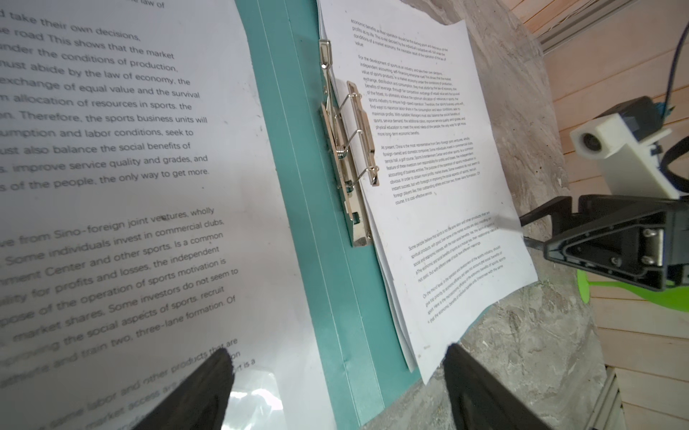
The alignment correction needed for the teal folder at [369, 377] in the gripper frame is 2cm right and 8cm down.
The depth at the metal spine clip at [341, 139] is 17cm.
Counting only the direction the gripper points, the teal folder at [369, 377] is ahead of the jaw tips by 4cm.
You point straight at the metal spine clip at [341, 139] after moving 0cm right and 6cm up.
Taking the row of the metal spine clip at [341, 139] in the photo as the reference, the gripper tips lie below it.
